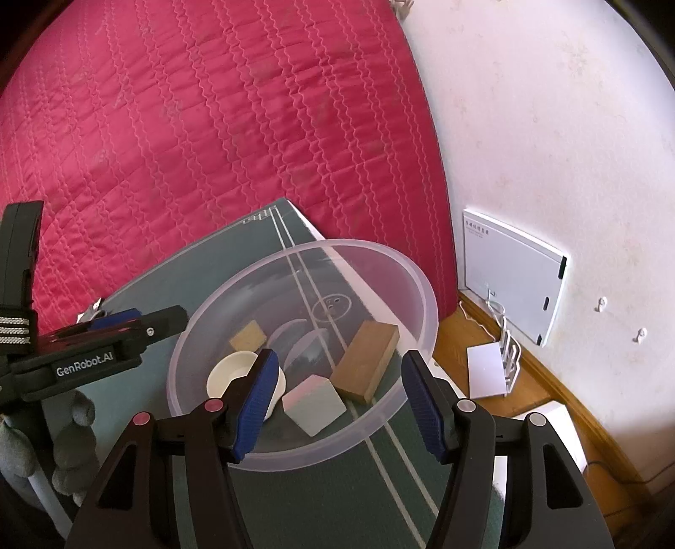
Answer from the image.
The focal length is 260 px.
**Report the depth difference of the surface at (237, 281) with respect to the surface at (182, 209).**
-28.7 centimeters

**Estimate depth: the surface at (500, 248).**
67.3 centimeters

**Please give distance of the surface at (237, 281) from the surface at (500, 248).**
73.0 centimeters

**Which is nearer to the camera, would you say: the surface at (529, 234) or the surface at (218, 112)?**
The surface at (218, 112)

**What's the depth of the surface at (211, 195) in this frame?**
57.3 centimeters

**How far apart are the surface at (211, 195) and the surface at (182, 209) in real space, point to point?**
8.8 centimeters

